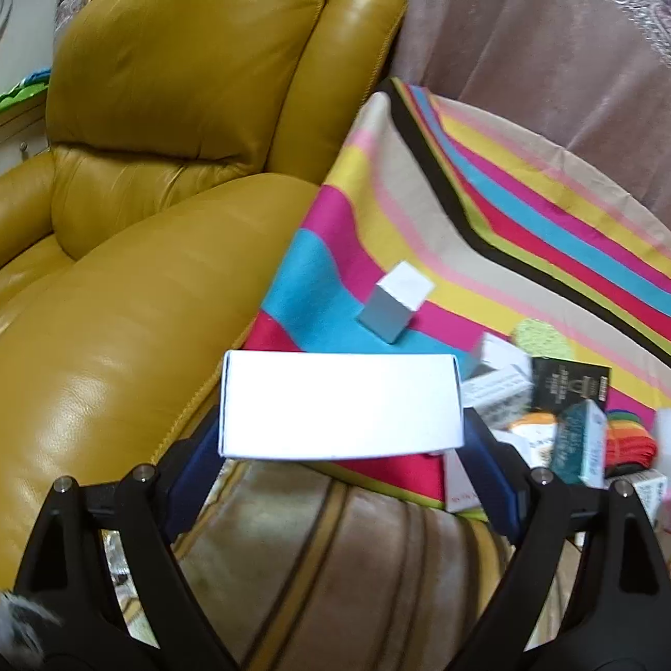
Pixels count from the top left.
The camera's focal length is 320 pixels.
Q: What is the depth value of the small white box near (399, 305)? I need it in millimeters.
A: 216 millimeters
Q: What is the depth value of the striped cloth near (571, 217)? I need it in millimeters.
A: 462 millimeters
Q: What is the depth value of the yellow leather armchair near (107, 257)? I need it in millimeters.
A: 200 millimeters
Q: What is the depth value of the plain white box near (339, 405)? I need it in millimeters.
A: 97 millimeters
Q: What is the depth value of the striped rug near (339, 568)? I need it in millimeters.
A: 109 millimeters
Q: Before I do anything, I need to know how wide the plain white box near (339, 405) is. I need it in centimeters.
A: 3.4 centimeters
